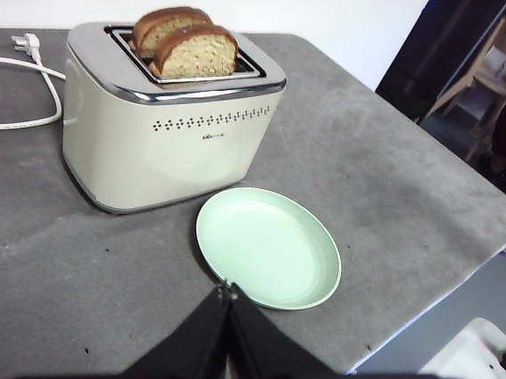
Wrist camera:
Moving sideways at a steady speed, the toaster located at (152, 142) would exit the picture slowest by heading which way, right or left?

Right.

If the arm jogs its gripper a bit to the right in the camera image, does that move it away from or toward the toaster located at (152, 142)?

Away from.

